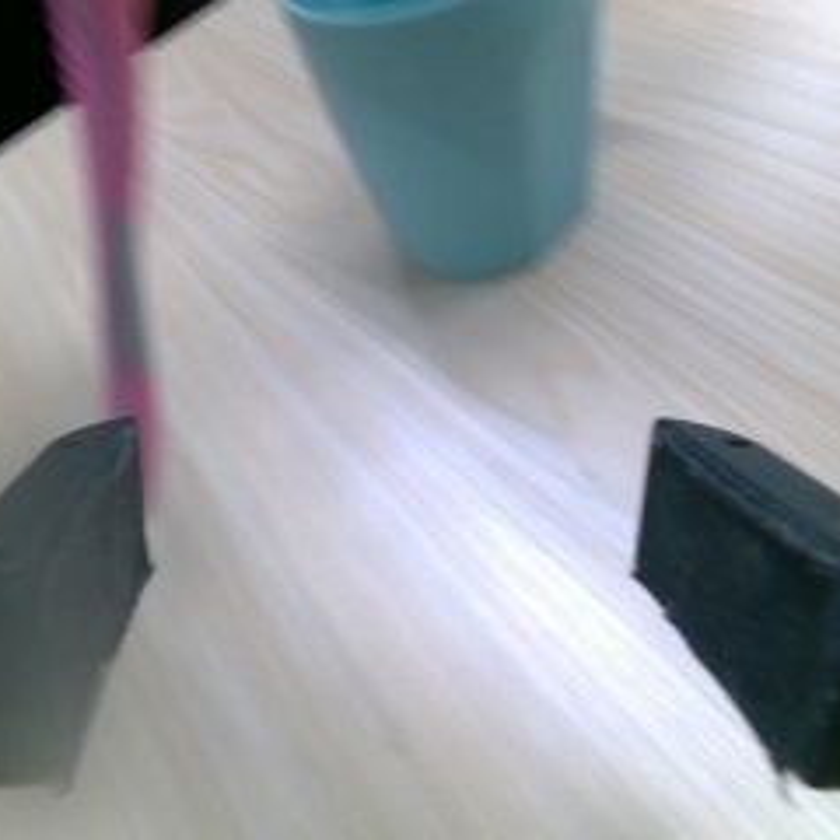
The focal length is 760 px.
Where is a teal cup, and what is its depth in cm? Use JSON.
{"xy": [453, 78], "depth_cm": 19.2}
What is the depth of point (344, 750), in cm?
18.7
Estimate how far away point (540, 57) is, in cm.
19.6
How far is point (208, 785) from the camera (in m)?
0.19
